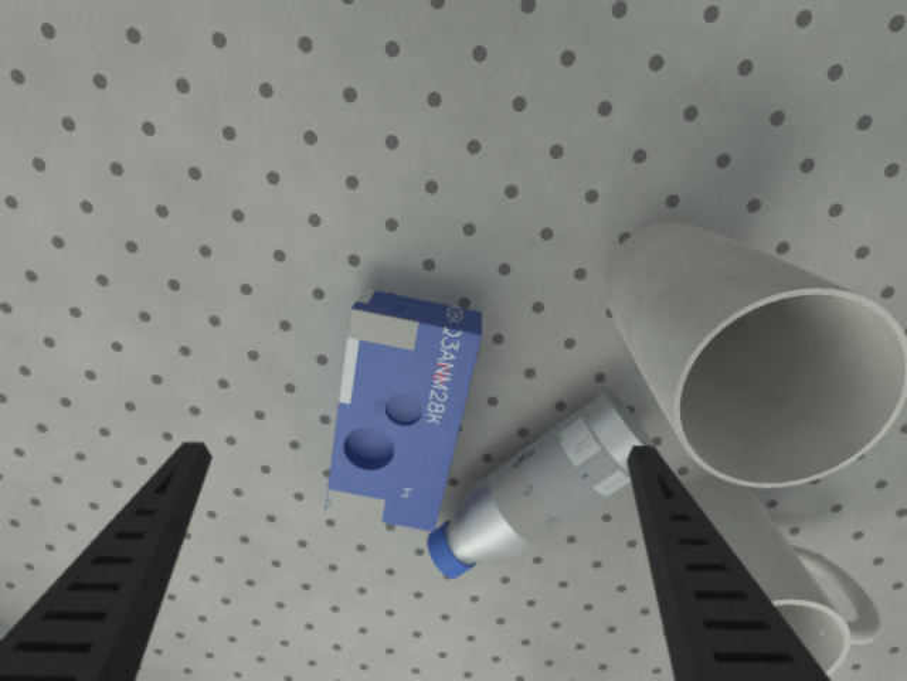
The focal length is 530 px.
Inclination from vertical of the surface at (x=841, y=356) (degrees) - 1°
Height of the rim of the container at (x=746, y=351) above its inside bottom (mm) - 118 mm
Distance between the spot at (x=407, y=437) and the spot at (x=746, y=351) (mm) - 167 mm
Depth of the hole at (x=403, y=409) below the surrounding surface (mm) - 4 mm
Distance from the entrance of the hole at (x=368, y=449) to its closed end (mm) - 10 mm
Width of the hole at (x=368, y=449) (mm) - 27 mm
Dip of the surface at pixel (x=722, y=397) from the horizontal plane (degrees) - 88°
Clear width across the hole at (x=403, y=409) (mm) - 19 mm
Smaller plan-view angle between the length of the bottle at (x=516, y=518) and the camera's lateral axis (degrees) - 43°
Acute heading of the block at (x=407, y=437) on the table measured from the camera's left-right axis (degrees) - 79°
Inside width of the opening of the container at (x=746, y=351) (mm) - 65 mm
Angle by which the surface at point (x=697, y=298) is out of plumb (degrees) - 1°
